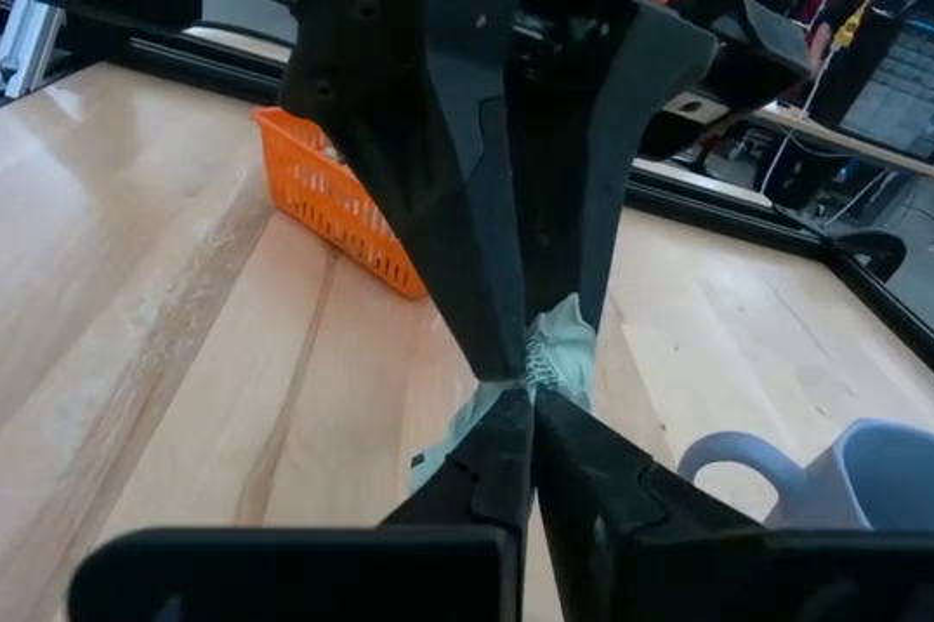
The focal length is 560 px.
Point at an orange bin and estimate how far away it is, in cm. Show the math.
Pixel: (318, 191)
Edges: (256, 110), (378, 276)
Apparent span = √((378 - 256)² + (276 - 110)²) = 206 px
Physical span ≈ 12.0 cm
Distance = focal length · physical span / apparent span = 560 · 12.0 / 206 = 32.6 cm
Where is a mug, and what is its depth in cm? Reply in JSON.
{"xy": [893, 480], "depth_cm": 18.3}
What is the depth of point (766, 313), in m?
0.457
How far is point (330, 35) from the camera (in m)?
0.110
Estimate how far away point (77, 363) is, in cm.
22.2
